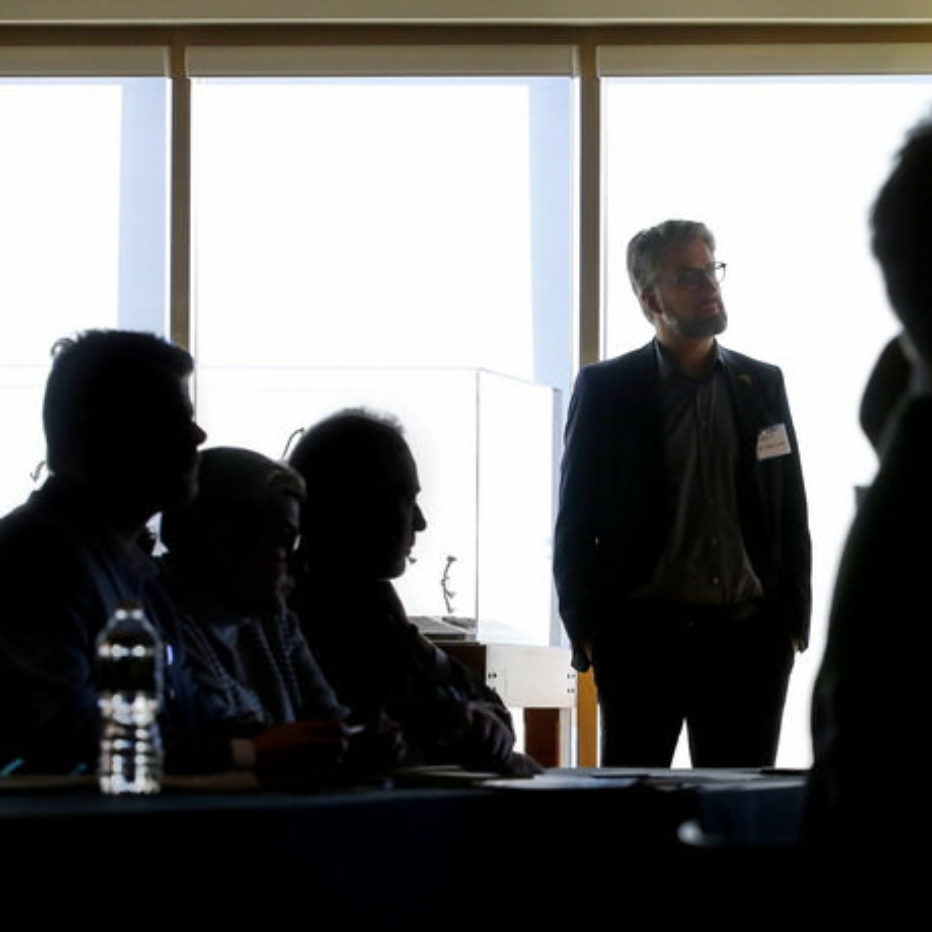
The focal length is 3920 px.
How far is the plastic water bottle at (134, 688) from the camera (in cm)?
492.6
